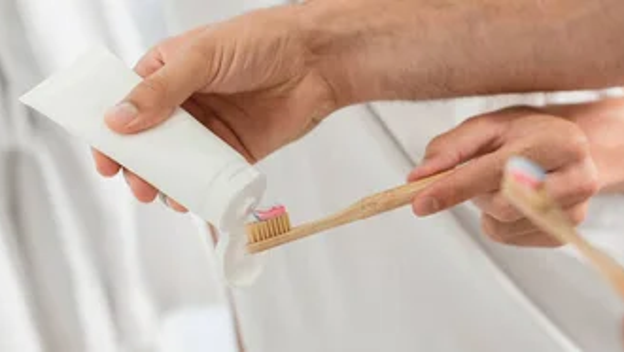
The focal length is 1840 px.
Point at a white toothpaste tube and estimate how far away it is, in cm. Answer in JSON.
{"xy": [159, 152], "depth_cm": 97.3}
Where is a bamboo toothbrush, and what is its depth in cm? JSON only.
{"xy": [354, 212], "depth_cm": 101.1}
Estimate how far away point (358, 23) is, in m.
1.143
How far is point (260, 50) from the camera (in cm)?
107.5
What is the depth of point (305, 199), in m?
1.380
